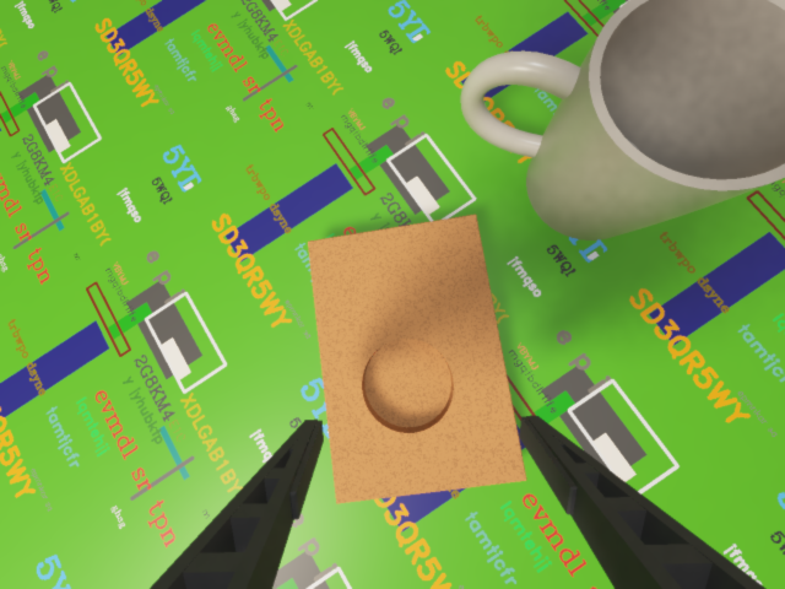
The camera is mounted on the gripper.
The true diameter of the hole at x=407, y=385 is 4.2 cm.
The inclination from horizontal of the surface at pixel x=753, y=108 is 87°.
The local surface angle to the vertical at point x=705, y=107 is 5°.
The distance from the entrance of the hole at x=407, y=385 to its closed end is 0.8 cm.
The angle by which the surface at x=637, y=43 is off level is 87°.
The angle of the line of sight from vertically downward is 8°.
